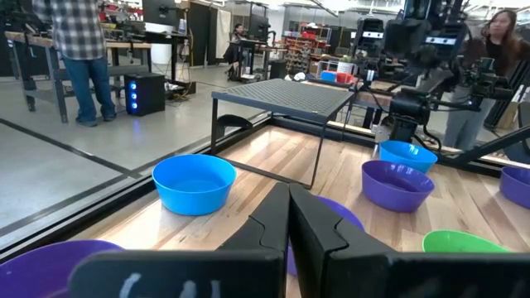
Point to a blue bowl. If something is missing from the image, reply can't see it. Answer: (195, 182)
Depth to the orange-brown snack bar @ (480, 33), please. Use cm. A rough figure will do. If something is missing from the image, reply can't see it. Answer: can't see it
